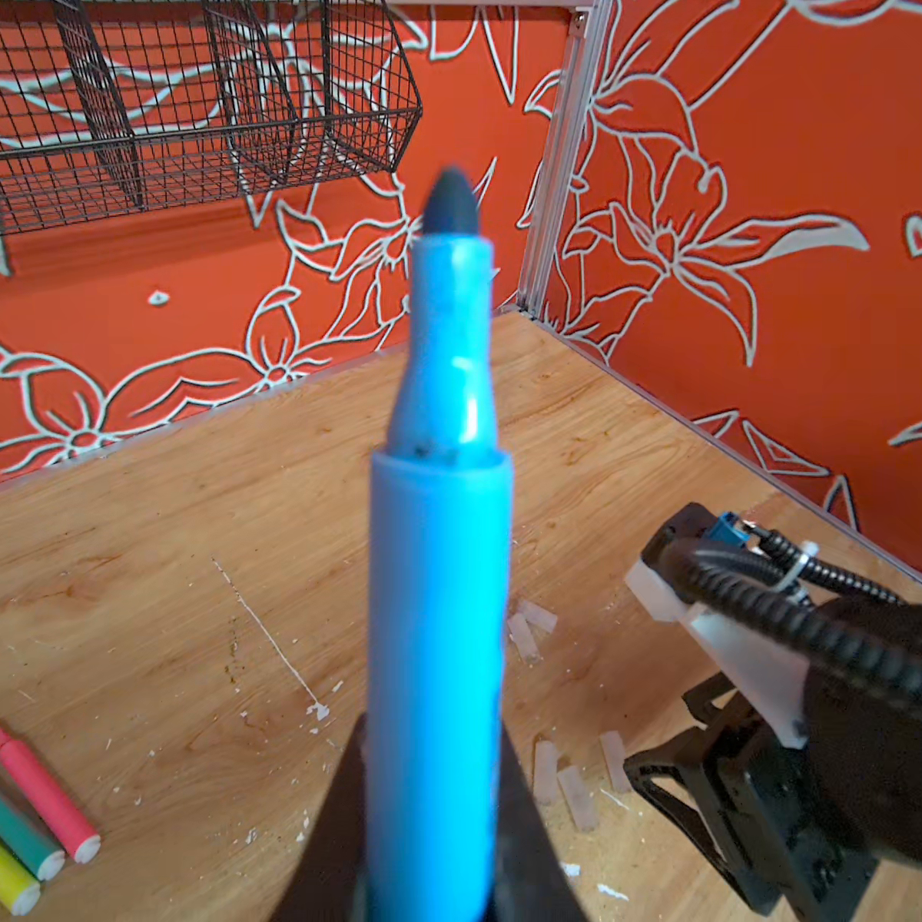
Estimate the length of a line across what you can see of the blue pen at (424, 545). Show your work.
True span ≈ 1.5 cm
Endpoints: (370, 544), (508, 548)
Span in pixels = √((508 − 370)² + (548 − 544)²) = 138 px
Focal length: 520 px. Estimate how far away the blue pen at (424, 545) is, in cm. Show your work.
Depth = focal length × true span / span in pixels = 520 × 1.5 / 138 = 5.7 cm
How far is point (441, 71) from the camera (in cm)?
60.0
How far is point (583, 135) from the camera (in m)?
0.737
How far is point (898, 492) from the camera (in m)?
0.575
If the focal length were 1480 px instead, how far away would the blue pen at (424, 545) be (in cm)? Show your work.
Depth = focal length × true span / span in pixels = 1480 × 1.5 / 138 = 16.1 cm
